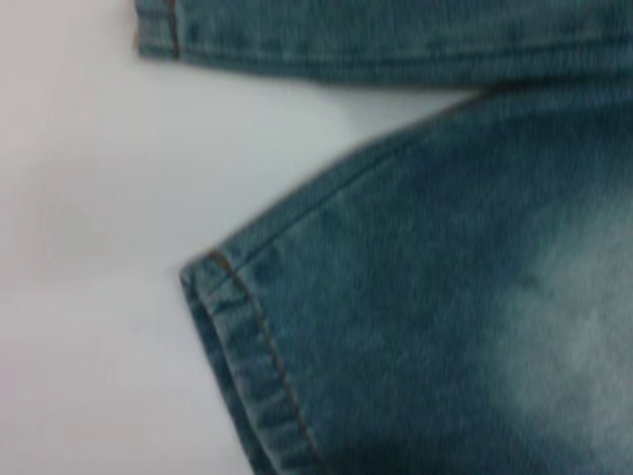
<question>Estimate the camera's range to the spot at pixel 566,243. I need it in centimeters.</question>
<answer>About 21.4cm</answer>
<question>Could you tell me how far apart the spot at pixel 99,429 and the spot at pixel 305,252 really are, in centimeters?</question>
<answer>About 10.0cm</answer>
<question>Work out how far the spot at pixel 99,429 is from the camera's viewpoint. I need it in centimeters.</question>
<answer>About 22.3cm</answer>
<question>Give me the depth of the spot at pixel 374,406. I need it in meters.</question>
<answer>About 0.219m</answer>
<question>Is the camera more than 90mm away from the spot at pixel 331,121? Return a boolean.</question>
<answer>True</answer>
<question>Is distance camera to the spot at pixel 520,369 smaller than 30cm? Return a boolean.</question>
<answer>True</answer>
